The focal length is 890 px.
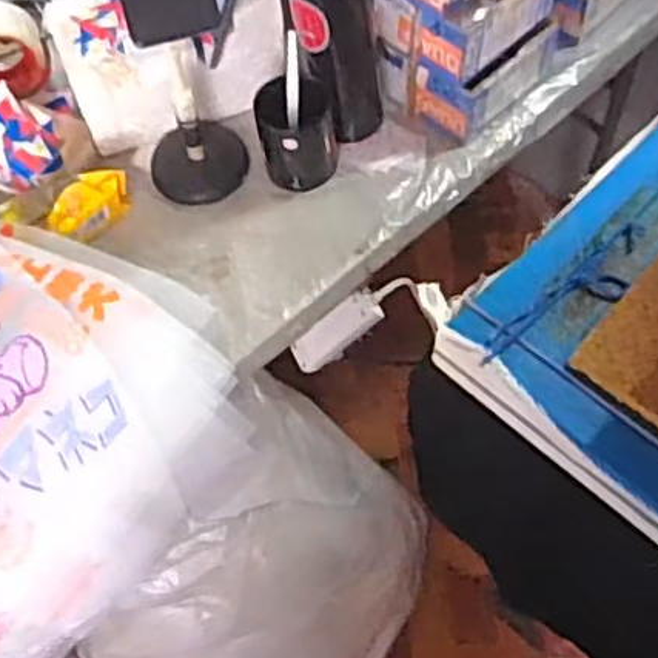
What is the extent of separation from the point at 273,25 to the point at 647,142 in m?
0.423

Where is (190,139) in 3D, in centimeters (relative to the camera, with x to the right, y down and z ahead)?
(-15.4, -21.1, 99.2)

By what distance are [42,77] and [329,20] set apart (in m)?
0.403

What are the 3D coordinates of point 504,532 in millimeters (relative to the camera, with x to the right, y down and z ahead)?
(176, 203, 887)

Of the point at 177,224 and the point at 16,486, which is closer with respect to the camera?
the point at 16,486

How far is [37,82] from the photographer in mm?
1082

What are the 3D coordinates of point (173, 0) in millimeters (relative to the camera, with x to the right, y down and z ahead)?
(-130, -275, 747)

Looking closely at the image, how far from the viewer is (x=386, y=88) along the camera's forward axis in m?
1.041

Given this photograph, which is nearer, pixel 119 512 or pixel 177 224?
pixel 119 512

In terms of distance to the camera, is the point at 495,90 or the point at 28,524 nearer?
the point at 28,524

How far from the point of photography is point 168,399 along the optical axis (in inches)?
33.13

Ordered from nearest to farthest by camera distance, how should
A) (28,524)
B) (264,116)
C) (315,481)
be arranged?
1. (28,524)
2. (264,116)
3. (315,481)

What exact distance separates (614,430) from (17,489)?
0.494 metres

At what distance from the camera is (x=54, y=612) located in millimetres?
836

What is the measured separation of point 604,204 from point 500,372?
18.9 cm

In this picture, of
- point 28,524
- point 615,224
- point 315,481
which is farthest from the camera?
point 315,481

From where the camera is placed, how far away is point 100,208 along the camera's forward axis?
0.940 meters

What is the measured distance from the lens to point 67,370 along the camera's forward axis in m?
0.790

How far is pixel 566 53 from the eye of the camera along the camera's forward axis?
1.070m

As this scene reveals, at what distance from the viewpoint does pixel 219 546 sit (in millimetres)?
964

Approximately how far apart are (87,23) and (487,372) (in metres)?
0.620

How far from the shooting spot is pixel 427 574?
58.80 inches

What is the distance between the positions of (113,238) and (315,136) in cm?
24.7
